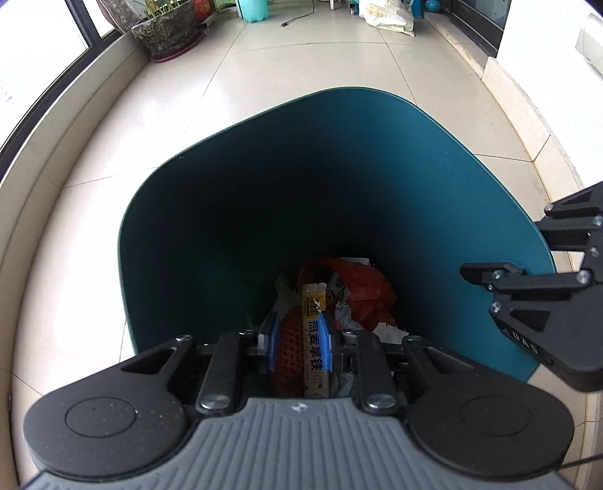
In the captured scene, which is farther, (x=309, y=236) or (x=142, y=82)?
(x=142, y=82)

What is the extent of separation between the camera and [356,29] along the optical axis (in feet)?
2.610

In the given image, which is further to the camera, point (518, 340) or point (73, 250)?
point (73, 250)

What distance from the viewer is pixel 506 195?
12.2 cm

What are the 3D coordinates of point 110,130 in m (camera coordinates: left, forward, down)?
(0.602, 0.676, -0.377)

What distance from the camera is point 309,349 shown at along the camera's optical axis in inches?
10.16

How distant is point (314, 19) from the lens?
874mm

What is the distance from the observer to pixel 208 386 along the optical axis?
0.063 m

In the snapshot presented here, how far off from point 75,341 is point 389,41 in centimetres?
121.4

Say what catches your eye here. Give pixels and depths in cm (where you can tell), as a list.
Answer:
- sachet (312, 332)
- potted plant (165, 29): 72.9 cm
- tall teal trash bin (234, 196): 22.3 cm
- low ledge (45, 158)

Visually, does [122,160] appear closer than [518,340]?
No

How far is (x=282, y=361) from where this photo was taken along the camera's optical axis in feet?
0.840

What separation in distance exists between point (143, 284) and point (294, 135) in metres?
0.144

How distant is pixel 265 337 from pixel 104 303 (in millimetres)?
482

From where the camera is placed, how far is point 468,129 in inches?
20.30

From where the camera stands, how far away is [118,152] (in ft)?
1.997

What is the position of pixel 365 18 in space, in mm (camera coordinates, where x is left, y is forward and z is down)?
(-249, 790, -899)

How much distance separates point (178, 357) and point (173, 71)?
107.4 cm
